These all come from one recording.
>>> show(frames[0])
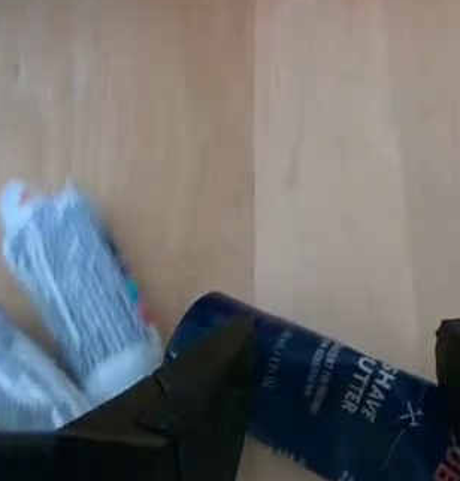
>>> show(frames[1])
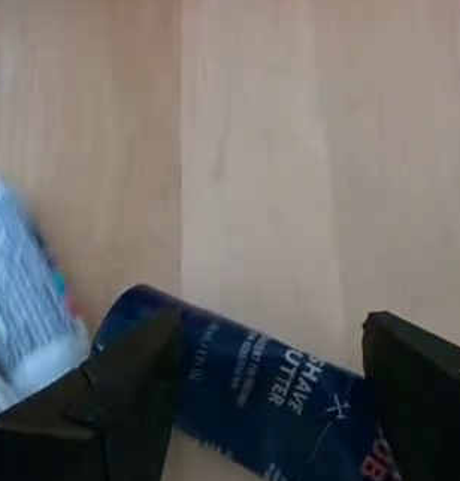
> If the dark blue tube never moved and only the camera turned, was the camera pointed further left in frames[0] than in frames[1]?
yes
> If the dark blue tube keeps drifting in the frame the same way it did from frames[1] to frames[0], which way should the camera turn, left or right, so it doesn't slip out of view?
right
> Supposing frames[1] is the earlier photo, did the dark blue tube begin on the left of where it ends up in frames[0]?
yes
